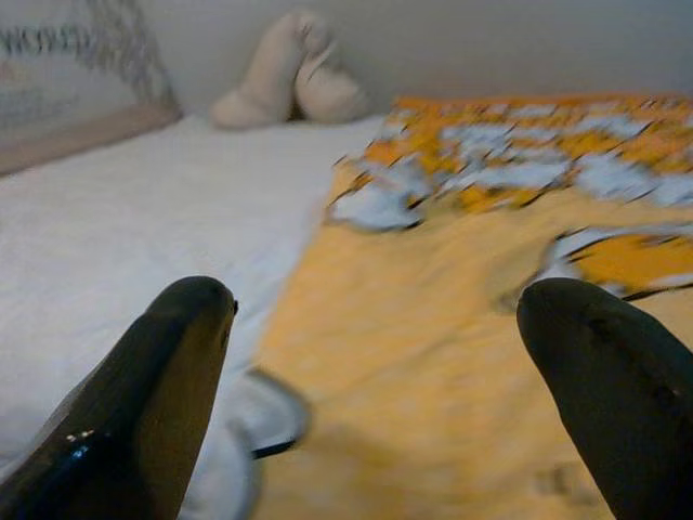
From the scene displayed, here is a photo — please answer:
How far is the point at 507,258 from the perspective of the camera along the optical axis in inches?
17.51

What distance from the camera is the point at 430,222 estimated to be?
519 mm

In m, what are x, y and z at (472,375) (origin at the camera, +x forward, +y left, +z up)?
(0.310, -0.089, -0.082)

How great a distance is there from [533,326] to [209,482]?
271 mm

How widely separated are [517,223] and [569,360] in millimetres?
468

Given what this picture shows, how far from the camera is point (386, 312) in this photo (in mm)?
364

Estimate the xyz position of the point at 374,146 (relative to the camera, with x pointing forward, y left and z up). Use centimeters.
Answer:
(93.7, -6.1, 23.2)

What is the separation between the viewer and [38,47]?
113.8 centimetres

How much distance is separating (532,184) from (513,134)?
35.8cm

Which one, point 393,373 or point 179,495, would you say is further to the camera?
point 393,373

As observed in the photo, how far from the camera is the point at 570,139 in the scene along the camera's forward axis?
88.8 centimetres

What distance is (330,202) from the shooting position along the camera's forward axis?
21.90 inches

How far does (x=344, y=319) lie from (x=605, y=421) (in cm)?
28.6

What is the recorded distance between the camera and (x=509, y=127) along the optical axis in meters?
1.018

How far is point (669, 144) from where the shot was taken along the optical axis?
779mm

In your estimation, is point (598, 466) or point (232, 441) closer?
point (598, 466)

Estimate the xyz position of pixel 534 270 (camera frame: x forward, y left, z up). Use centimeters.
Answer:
(42.3, -18.0, -1.2)

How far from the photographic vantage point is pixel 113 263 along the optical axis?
54.6 centimetres

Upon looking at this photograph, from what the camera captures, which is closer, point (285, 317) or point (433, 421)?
point (433, 421)

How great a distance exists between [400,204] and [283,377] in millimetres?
276

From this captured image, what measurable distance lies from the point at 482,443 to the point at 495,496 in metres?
0.029

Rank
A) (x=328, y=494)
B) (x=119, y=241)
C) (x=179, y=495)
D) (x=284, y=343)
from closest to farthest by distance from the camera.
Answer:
(x=179, y=495), (x=328, y=494), (x=284, y=343), (x=119, y=241)

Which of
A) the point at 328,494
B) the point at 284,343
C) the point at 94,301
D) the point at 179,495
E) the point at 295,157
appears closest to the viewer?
the point at 179,495
